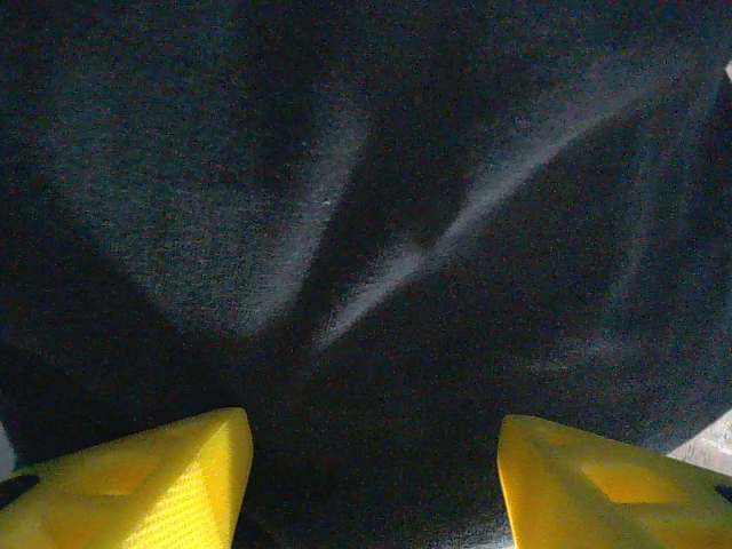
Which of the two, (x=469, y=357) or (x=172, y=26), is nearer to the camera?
(x=172, y=26)

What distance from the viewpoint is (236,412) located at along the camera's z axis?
0.289 ft

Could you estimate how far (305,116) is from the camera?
93 millimetres

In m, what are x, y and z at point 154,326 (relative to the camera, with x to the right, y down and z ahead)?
(-0.040, 0.010, 0.084)

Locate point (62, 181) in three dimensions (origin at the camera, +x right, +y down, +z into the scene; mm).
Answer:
(-52, -16, 76)

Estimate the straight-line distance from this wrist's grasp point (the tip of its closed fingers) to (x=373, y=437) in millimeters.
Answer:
18

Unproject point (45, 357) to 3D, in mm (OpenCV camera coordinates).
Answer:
(-54, 14, 74)

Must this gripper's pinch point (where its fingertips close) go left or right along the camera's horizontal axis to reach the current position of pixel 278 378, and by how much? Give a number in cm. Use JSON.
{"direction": "left", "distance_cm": 2.0}

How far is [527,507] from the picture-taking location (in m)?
0.078

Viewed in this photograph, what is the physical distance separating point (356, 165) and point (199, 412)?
0.062 meters

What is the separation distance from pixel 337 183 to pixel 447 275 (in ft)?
0.131

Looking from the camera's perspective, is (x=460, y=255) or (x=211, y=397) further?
(x=460, y=255)

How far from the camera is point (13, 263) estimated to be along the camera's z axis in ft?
0.234

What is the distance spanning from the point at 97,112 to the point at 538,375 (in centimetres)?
12.8

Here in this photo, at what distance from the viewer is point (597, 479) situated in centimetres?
7.0

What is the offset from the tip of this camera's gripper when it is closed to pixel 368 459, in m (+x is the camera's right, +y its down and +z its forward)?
(-0.001, 0.011, 0.017)

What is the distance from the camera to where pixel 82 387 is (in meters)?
0.078

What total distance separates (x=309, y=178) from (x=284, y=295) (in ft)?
0.083

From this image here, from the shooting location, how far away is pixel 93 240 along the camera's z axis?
3.09 inches

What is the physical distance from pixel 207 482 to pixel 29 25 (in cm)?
7.9

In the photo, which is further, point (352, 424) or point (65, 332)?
point (352, 424)

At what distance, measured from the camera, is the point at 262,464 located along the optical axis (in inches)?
3.89

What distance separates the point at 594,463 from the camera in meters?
0.069

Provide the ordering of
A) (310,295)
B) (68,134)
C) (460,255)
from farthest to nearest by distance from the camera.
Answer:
(460,255) → (310,295) → (68,134)

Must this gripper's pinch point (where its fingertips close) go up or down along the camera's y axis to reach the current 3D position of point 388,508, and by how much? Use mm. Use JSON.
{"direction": "down", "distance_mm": 25}

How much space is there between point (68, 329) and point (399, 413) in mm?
75

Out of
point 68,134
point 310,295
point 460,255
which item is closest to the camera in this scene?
point 68,134
